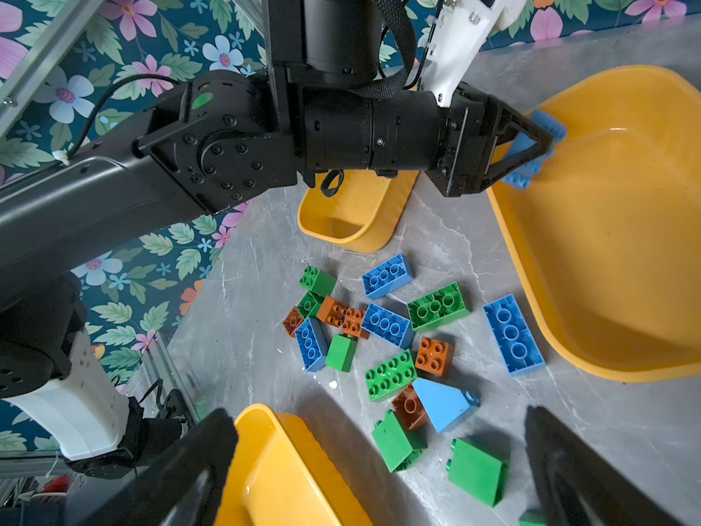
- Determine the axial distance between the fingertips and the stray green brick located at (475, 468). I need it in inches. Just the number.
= 3.1
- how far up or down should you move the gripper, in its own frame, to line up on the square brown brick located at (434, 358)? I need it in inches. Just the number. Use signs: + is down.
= 5.5
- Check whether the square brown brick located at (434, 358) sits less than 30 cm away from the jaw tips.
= Yep.
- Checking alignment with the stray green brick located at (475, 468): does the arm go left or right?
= right
